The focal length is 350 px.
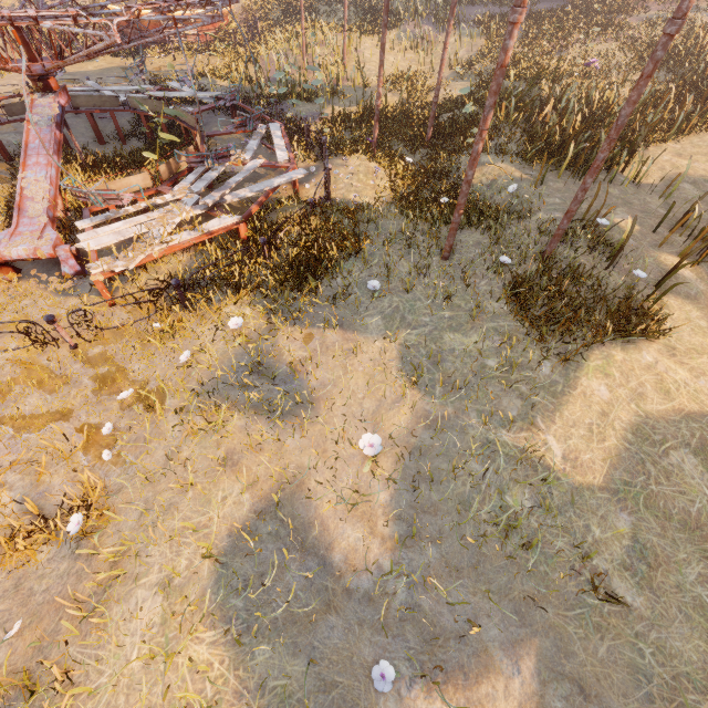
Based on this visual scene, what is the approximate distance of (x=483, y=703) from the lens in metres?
3.54

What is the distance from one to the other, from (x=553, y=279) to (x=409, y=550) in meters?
5.84

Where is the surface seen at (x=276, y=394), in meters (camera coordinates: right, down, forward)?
(-1.26, 0.65, 5.73)

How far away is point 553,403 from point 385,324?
301 cm

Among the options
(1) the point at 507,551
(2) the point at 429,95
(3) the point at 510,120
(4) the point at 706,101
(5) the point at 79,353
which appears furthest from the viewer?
(2) the point at 429,95

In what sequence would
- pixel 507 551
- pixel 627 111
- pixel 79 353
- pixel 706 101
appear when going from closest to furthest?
pixel 507 551
pixel 627 111
pixel 79 353
pixel 706 101

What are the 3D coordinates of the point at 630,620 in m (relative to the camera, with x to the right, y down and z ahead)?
(3.03, 2.92, 3.88)

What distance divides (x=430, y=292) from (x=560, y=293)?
90.8 inches

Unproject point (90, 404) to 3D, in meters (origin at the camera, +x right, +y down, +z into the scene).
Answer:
(-4.25, 0.81, 5.70)

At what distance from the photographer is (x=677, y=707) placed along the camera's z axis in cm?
343

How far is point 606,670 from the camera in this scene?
3.64 m

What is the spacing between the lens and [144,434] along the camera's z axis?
5020 mm

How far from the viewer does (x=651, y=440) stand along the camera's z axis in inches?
202

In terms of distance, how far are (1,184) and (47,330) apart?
7.48 m

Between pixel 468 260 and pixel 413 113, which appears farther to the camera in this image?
pixel 413 113

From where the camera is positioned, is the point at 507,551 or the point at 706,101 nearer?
the point at 507,551

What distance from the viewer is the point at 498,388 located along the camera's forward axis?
5641mm

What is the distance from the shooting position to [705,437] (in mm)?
5160

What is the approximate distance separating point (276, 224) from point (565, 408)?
7.21 metres

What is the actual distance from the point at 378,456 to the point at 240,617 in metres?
2.51

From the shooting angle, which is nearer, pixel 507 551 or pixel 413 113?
pixel 507 551

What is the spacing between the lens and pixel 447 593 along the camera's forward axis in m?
4.18

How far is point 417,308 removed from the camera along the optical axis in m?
6.68
